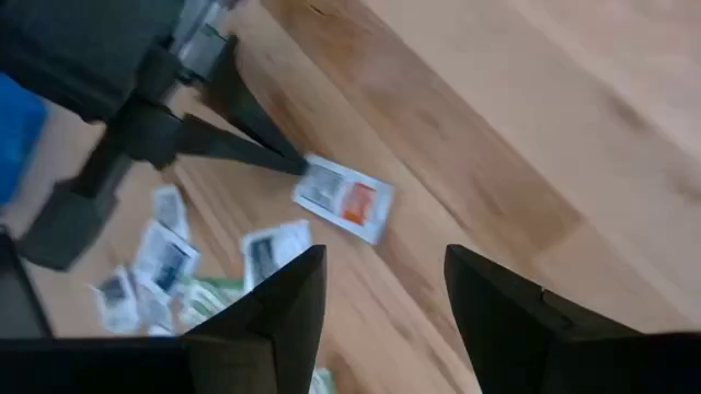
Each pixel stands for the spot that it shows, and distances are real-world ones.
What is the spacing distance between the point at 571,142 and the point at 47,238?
231 millimetres

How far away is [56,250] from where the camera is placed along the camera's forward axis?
0.508ft

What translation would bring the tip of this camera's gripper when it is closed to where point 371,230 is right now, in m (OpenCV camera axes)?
(-0.002, -0.001, 0.084)

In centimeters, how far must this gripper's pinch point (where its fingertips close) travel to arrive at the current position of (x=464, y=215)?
7.6

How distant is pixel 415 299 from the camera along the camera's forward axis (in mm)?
183

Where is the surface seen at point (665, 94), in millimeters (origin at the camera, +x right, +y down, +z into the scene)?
(121, -40, 138)

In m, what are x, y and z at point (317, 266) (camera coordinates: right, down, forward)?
(-0.010, 0.017, 0.089)

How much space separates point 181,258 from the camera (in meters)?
0.256

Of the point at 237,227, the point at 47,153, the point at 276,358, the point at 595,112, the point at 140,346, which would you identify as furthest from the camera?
the point at 47,153

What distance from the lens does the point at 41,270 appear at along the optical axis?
34.9 centimetres

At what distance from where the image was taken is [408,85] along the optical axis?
0.183 metres

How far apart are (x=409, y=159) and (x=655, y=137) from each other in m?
0.102

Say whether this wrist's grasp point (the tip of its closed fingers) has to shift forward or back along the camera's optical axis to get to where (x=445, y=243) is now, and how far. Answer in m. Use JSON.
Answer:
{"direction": "forward", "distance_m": 0.067}

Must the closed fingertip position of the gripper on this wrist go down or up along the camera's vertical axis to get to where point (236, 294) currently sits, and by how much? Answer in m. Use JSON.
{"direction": "down", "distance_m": 0.047}

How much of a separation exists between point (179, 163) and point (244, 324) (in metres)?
0.233

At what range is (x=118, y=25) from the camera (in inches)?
4.94

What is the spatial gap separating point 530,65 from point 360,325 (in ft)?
0.512

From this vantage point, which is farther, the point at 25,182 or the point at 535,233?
the point at 25,182

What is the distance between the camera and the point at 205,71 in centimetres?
16.8

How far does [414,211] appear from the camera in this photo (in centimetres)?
18.3

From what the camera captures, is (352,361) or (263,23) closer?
(352,361)

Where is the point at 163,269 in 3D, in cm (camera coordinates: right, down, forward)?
(-14.4, 5.4, 26.3)

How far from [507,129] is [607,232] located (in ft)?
0.197

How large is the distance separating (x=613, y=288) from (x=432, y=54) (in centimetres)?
13.3

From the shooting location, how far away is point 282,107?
21.8 cm

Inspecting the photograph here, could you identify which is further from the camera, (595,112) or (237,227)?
(237,227)

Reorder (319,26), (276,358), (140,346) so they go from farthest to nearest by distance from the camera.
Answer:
(319,26)
(276,358)
(140,346)
